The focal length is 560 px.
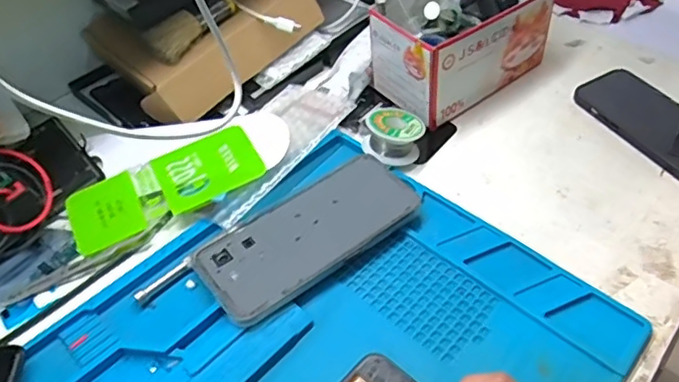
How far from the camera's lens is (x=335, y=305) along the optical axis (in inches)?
16.46

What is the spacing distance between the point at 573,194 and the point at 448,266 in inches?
5.48

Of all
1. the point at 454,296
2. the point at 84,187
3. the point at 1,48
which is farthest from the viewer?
the point at 1,48

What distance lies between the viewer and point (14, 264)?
471 millimetres

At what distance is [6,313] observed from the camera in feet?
1.457

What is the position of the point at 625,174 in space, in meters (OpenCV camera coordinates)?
(0.259, -0.014, 0.485)

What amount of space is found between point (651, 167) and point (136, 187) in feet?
1.490

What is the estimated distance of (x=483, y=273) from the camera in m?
0.423

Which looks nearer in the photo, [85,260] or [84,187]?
[85,260]

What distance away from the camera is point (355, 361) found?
389mm

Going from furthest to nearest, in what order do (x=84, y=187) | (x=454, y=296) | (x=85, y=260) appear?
(x=84, y=187)
(x=85, y=260)
(x=454, y=296)

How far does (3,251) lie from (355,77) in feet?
1.082

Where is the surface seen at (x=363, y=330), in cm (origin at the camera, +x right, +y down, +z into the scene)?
(1.8, 9.9, 40.4)

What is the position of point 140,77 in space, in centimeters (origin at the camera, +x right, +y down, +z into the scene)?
(-18.4, -10.7, 54.8)

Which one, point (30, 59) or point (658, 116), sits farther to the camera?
point (30, 59)

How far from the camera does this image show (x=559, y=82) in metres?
0.586

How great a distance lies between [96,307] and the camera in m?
0.429

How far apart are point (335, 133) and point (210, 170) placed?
12.1 cm

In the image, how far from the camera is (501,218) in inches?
18.08

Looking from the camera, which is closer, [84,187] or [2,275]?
[2,275]

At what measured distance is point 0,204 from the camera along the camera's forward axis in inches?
17.82

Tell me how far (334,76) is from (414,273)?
8.93 inches

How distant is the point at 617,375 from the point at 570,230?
12.6cm
